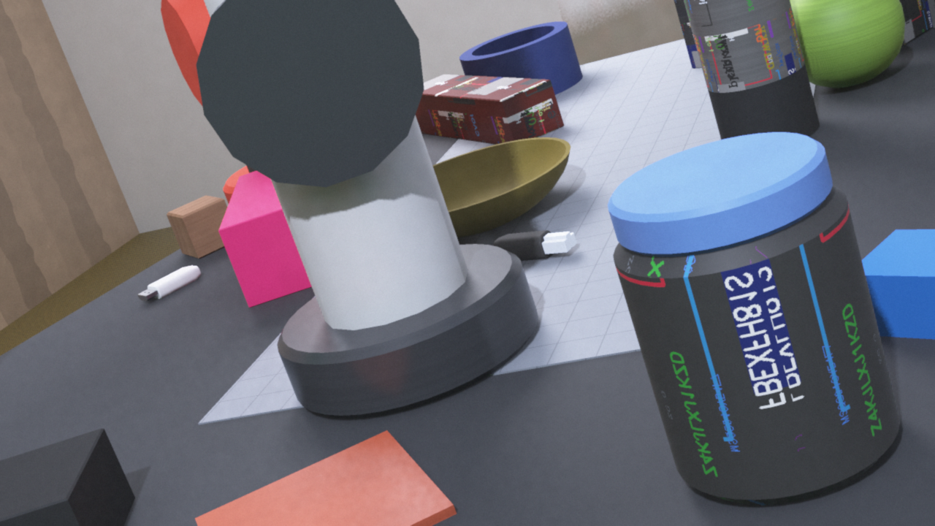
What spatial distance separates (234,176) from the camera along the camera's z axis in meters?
1.064

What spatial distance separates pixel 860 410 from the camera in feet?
1.411

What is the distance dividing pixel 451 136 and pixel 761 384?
705 millimetres

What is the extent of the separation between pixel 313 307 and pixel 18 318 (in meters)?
3.925

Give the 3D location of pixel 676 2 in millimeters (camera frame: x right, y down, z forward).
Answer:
(164, -204, 1042)

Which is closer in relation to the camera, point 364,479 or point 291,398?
point 364,479

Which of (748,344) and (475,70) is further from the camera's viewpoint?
(475,70)

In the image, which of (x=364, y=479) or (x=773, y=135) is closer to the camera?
(x=773, y=135)

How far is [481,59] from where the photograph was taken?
3.697 feet

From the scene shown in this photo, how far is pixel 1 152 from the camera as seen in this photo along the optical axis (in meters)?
4.396

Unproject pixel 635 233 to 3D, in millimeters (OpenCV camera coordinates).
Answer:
(54, -9, 424)

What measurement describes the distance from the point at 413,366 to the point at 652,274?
0.199m

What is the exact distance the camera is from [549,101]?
3.310 feet

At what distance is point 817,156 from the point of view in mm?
420

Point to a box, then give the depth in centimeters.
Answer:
(488, 108), 101.6 centimeters

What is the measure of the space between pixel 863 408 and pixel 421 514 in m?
0.170

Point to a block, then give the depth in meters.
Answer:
[199, 226], 0.991 meters

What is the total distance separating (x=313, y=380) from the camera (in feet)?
2.028

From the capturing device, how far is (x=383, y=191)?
60.4cm
